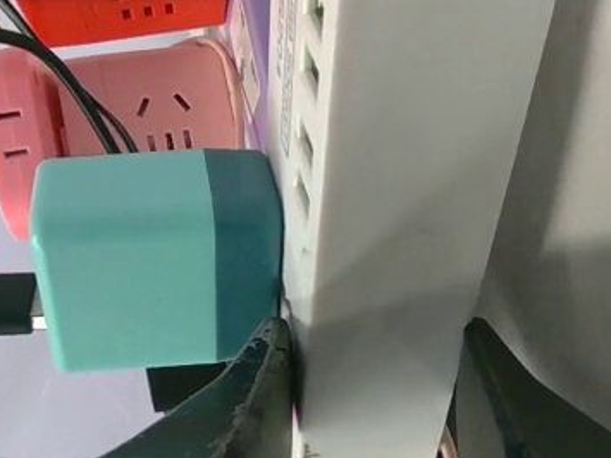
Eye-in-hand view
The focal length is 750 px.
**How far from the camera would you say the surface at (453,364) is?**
approx. 0.133 m

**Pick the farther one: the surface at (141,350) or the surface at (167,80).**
the surface at (167,80)

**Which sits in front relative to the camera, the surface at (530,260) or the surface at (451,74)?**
the surface at (451,74)

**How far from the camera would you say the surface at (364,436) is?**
approx. 0.142 m

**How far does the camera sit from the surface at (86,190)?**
approx. 0.140 m

